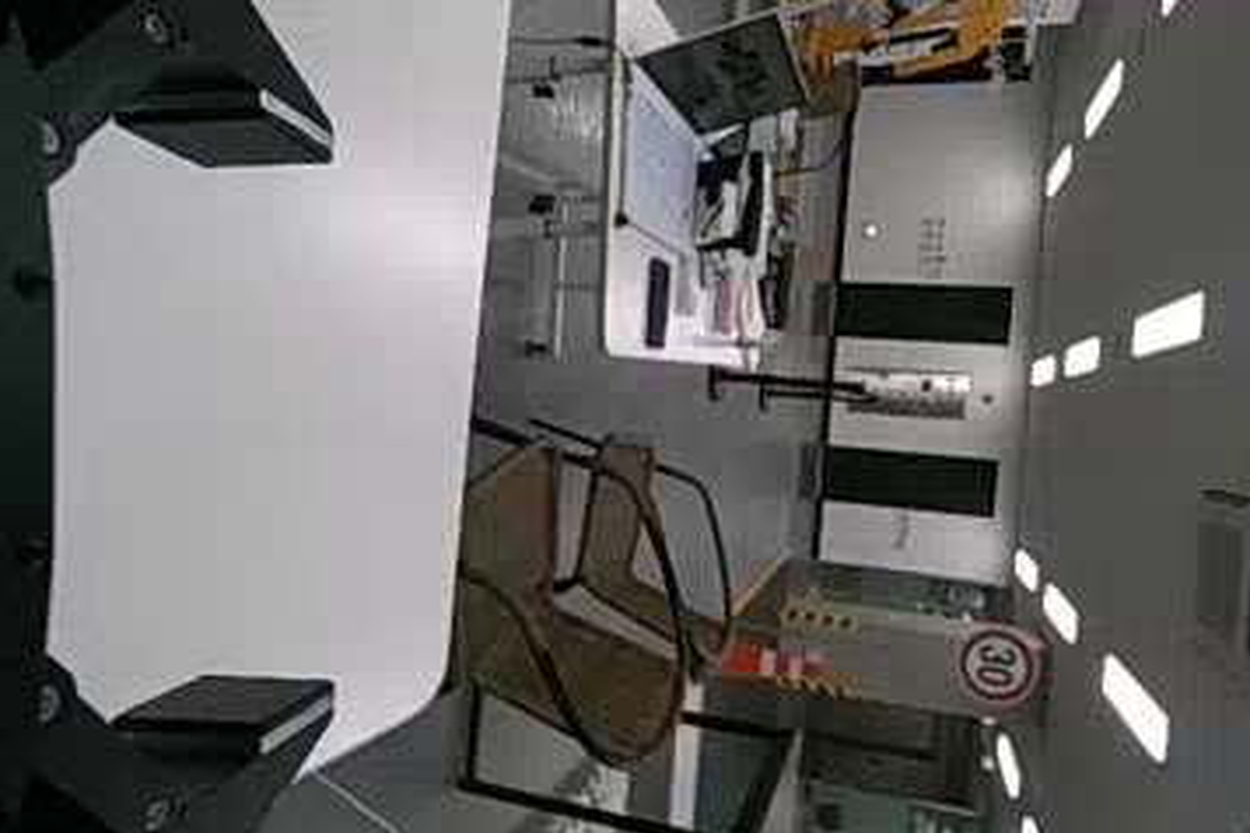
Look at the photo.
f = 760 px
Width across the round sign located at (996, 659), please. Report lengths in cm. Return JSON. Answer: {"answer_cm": 42.7}
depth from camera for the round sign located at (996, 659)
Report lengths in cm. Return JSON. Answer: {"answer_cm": 436.4}
